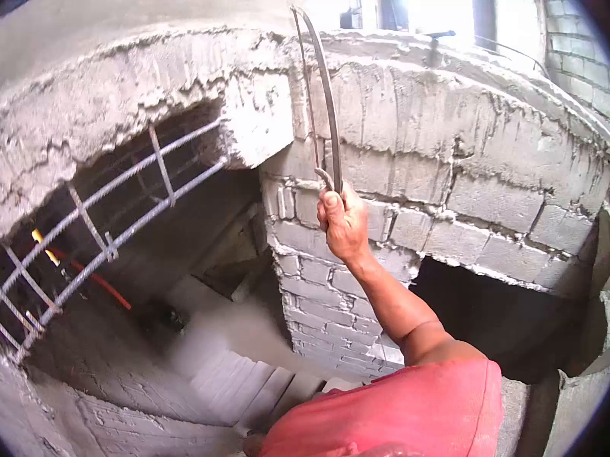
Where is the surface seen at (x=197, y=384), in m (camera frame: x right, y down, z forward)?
(-0.997, 1.512, 1.696)

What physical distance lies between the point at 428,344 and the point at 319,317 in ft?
4.610

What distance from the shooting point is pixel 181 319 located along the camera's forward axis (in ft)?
8.617

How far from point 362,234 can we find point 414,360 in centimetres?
20.5

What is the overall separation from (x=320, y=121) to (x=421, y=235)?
561 mm

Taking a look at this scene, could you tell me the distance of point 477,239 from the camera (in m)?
0.733

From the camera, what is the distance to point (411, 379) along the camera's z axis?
20.8cm

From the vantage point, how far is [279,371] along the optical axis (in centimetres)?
163.1

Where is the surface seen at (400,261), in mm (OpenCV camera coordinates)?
(425, 147, 968)

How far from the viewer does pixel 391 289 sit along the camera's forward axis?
1.202 feet

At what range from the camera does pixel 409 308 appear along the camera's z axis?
0.366m

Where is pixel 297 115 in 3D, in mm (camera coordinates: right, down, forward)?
(-21, -382, 729)

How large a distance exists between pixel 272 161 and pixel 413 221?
59.6 cm

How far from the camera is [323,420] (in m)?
0.248

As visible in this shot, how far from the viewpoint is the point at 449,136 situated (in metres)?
0.572

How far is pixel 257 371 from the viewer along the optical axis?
172.4 centimetres
